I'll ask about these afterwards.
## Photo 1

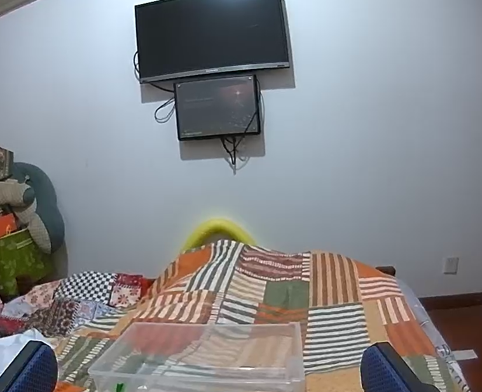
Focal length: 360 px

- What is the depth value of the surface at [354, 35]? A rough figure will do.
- ~1.6 m
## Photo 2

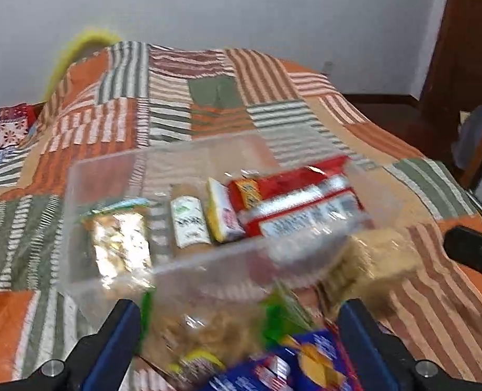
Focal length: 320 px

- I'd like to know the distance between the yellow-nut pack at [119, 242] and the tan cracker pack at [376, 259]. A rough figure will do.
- ~0.2 m
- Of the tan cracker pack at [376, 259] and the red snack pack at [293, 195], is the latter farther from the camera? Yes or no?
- Yes
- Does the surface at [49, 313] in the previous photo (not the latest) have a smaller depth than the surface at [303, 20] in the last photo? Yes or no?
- Yes
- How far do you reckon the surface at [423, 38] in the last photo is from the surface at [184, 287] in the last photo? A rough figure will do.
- ~2.4 m
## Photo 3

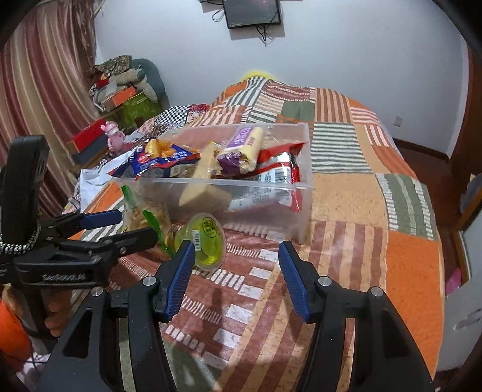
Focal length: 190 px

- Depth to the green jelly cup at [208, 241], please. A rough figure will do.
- ~0.2 m
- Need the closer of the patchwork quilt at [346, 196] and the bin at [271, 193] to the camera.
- The bin
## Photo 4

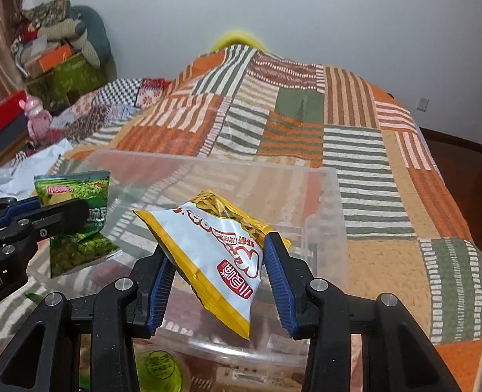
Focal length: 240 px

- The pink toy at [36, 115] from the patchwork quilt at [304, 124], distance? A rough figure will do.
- ~1.0 m
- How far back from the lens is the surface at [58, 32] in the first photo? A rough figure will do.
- ~1.7 m
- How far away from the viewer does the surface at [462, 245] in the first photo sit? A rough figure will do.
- ~1.7 m
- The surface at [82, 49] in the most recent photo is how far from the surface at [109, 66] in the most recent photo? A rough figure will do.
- ~0.3 m
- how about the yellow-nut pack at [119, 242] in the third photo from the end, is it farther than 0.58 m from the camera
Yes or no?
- No
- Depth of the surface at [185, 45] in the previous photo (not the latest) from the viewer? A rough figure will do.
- ~1.1 m
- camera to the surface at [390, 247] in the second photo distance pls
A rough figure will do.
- ~0.2 m
